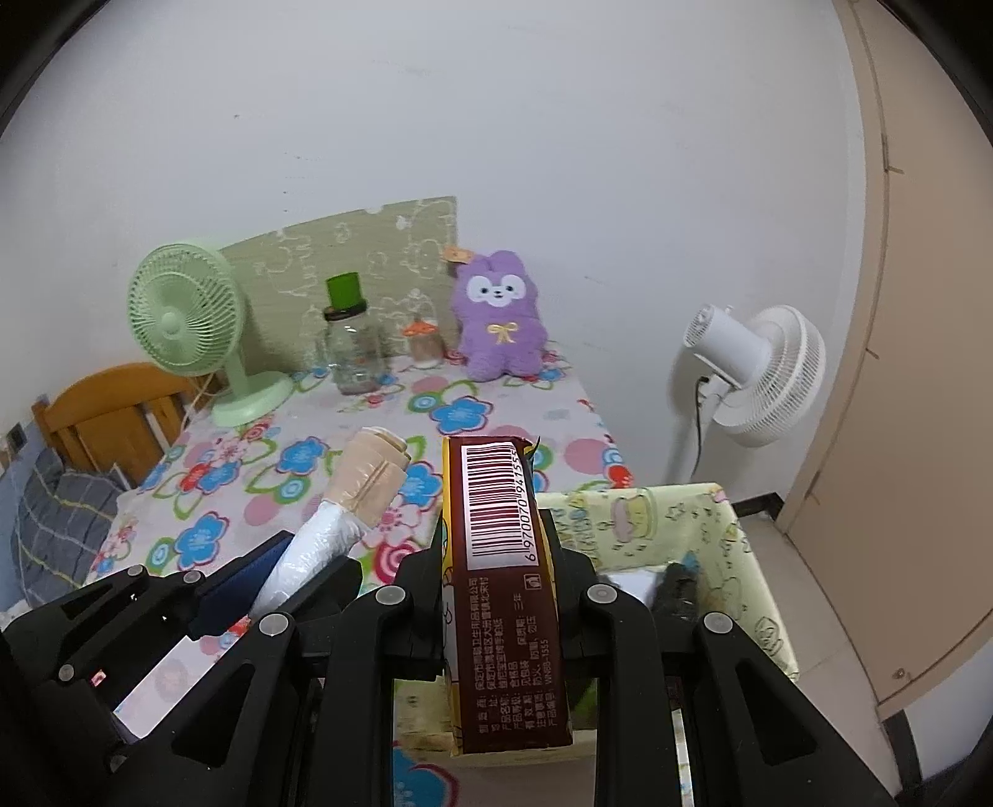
Which side edge, left or right, would the green fan @ (184,295) leave the frame through if it took the longest horizontal path out?
A: right B: left
A
If the white fan @ (767,365) is to end up where the green fan @ (184,295) is now, must it go right or left in the camera view?
A: right B: left
B
Suppose a depth sensor's output is colored so far things are bright and near things are dark. Which of the green fan @ (184,295) or the white fan @ (767,365) shows up brighter?
A: the white fan B: the green fan
A
Suppose the image were accidentally flipped horizontally. Would the white fan @ (767,365) then show up to the left or right of the purple plush?
A: left B: right
A
Suppose someone stood far beyond both objects, looking straight back toward the camera. Which would be farther from them, the green fan @ (184,295) or the purple plush?
A: the green fan B: the purple plush
A
